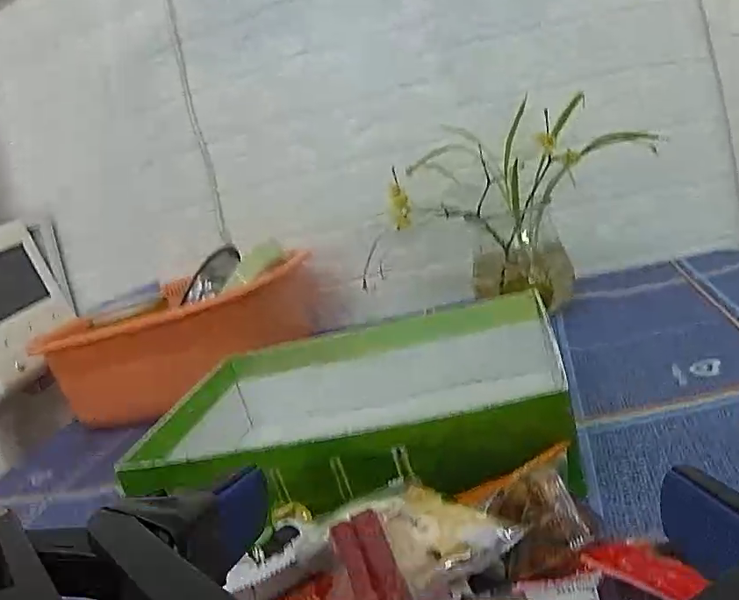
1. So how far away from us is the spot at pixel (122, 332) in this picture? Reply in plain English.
Looking through the camera, the spot at pixel (122, 332) is about 24.5 inches away.
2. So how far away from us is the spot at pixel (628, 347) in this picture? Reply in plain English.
Looking through the camera, the spot at pixel (628, 347) is about 20.7 inches away.
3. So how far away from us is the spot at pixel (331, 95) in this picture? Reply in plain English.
Looking through the camera, the spot at pixel (331, 95) is about 31.5 inches away.
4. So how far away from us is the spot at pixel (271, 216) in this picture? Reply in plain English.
Looking through the camera, the spot at pixel (271, 216) is about 33.8 inches away.
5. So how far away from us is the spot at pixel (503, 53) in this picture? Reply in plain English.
Looking through the camera, the spot at pixel (503, 53) is about 29.1 inches away.
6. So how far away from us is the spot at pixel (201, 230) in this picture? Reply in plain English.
Looking through the camera, the spot at pixel (201, 230) is about 34.9 inches away.
